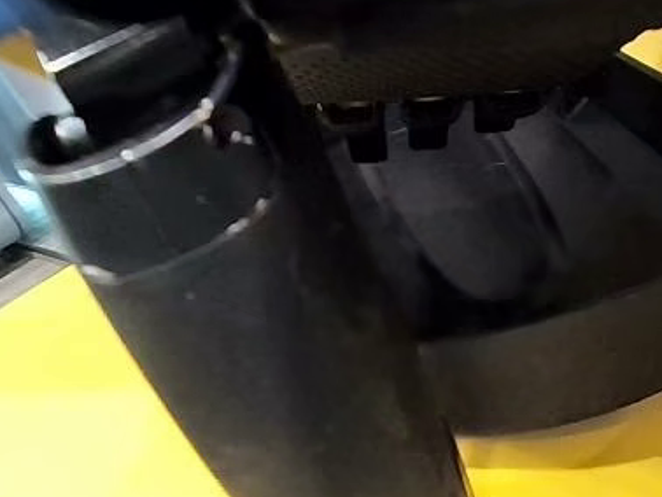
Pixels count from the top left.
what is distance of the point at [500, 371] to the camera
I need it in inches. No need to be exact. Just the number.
4
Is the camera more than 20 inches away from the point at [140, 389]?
No.
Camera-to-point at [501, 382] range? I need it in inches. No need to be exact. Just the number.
4
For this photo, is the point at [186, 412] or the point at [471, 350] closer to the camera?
point at [186, 412]
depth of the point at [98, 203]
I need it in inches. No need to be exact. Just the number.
2
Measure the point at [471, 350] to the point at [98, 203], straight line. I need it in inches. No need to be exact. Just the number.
3
